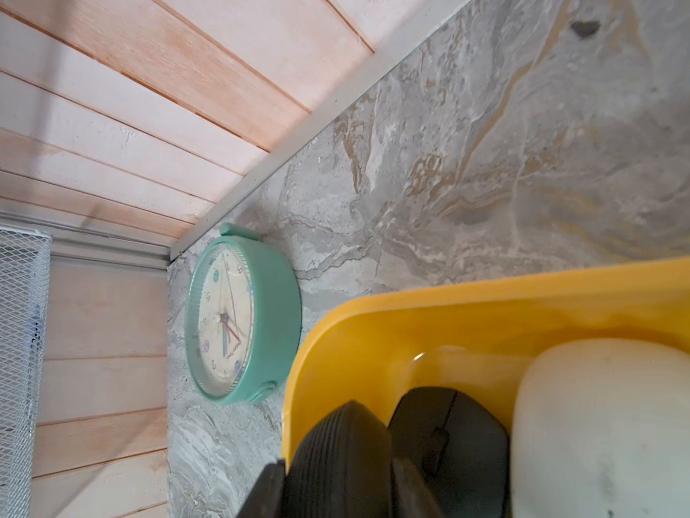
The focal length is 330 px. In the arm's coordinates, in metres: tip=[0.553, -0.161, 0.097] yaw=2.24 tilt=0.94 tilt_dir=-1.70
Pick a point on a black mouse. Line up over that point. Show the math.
Black mouse: at (447, 434)
Spot straight below the gripper: (427, 434)
Offset right in the image: about 0.007 m
Offset up in the image: about 0.001 m
Image right, in the arm's axes = (cos(yaw), sin(yaw)) = (cos(2.24), sin(2.24)) = (-0.620, 0.784)
Image up, in the arm's axes = (-sin(yaw), cos(yaw)) = (-0.784, -0.620)
Move = offset right * image right + offset up * image up = 0.007 * (-0.620, 0.784) + 0.001 * (-0.784, -0.620) = (-0.005, 0.005) m
Goal = tip + move = (0.553, -0.161) + (-0.005, 0.005) = (0.548, -0.156) m
Distance to move = sqrt((-0.005)^2 + 0.005^2) = 0.007 m
Already lined up (within 0.02 m)? 0.007 < 0.02, so yes
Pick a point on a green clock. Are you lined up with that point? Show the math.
Green clock: at (237, 259)
Spot straight below the gripper: (427, 434)
Offset right in the image: about -0.139 m
Offset up in the image: about 0.091 m
Image right, in the arm's axes = (cos(yaw), sin(yaw)) = (cos(2.24), sin(2.24)) = (-0.620, 0.784)
Image up, in the arm's axes = (-sin(yaw), cos(yaw)) = (-0.784, -0.620)
Move = offset right * image right + offset up * image up = -0.139 * (-0.620, 0.784) + 0.091 * (-0.784, -0.620) = (0.015, -0.165) m
Goal = tip + move = (0.553, -0.161) + (0.015, -0.165) = (0.568, -0.326) m
Distance to move = sqrt(0.015^2 + (-0.165)^2) = 0.166 m
Lined up (within 0.02 m)? 0.166 >= 0.02, so no
